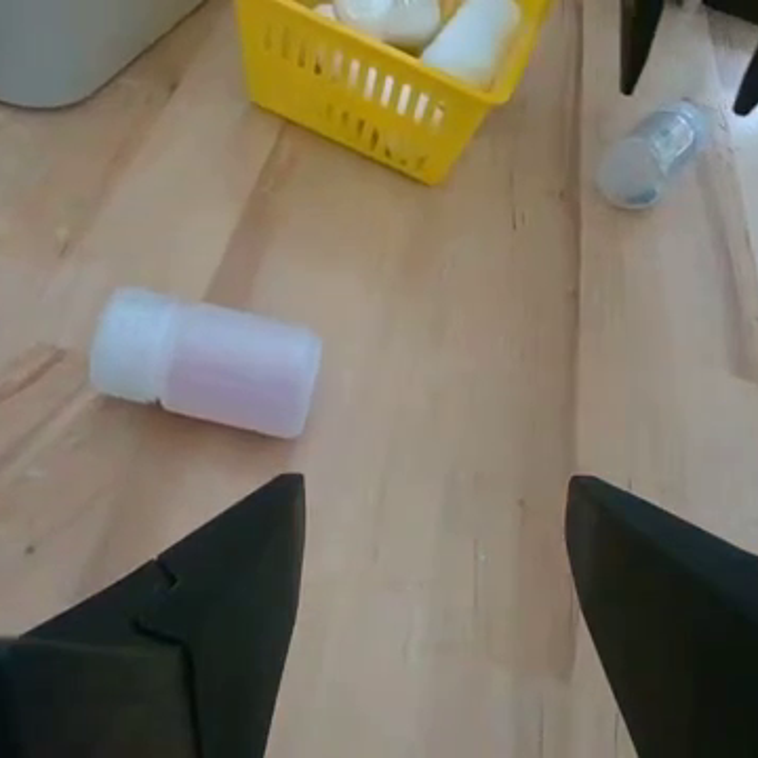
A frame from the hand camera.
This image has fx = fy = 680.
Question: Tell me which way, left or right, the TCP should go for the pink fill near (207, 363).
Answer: left

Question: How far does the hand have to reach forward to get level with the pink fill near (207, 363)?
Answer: about 8.4 centimetres

